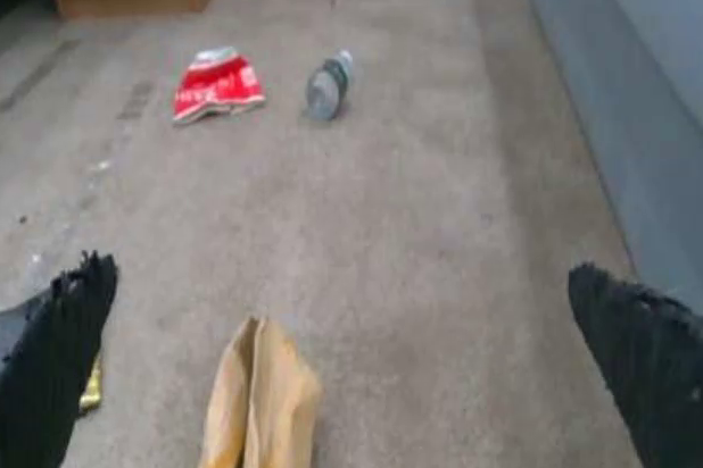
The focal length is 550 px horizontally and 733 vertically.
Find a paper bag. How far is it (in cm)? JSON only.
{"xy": [256, 442], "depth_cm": 45.0}
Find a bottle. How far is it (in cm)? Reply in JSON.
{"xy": [328, 83], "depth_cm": 92.0}
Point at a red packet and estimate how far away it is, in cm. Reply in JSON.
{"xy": [216, 83], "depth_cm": 100.9}
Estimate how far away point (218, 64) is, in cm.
100.8
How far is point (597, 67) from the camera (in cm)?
75.7
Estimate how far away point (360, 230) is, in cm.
72.9
